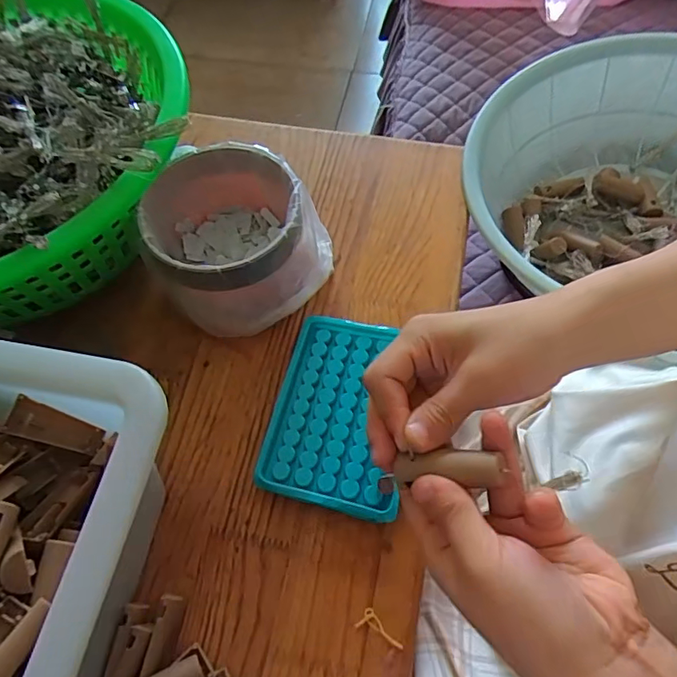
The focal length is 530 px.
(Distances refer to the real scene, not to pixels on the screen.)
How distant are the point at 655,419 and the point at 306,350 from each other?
0.232m

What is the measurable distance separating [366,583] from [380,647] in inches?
1.39

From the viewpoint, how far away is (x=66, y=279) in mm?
370

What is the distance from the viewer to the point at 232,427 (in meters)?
0.379

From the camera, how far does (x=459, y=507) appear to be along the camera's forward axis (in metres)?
0.232

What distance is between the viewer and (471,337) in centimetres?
25.5

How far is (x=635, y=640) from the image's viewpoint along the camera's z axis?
0.204 meters

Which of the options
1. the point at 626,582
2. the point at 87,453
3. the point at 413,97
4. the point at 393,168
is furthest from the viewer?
the point at 413,97

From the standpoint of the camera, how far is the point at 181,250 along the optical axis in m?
0.427

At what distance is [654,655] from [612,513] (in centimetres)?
9.6

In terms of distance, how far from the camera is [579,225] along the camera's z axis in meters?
0.545

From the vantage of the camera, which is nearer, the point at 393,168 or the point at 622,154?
the point at 393,168

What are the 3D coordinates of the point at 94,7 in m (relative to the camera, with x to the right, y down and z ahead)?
(-0.201, -0.272, 0.432)

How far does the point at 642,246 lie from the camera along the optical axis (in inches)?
19.85

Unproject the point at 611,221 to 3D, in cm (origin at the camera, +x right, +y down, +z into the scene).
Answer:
(28.0, -12.0, 54.0)

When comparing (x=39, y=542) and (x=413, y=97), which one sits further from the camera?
(x=413, y=97)

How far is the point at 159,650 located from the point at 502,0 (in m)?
0.842

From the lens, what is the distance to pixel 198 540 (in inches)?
13.57

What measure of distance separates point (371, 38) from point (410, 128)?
1.052 m

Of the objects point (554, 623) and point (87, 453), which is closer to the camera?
point (554, 623)

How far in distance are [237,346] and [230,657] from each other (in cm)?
20.8

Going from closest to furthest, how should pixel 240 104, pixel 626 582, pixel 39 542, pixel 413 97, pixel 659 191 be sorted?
pixel 626 582 → pixel 39 542 → pixel 659 191 → pixel 413 97 → pixel 240 104

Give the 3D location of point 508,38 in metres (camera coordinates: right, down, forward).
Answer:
(0.225, -0.397, 0.697)
